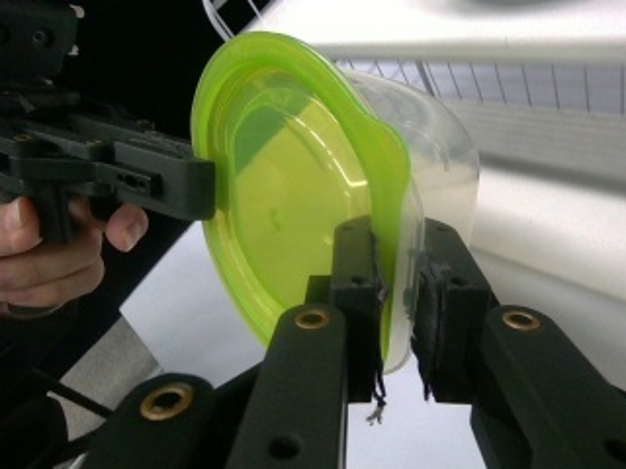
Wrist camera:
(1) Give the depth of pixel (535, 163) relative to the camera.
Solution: roughly 0.335 m
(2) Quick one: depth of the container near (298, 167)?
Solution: roughly 0.127 m
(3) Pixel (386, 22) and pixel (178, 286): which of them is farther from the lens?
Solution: pixel (178, 286)
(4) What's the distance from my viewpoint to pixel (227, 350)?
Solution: roughly 0.418 m
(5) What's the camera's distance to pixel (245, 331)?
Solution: roughly 0.419 m
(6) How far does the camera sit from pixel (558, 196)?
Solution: roughly 0.308 m
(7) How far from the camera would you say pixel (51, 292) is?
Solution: roughly 0.227 m
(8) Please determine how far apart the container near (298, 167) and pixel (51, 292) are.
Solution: roughly 0.170 m
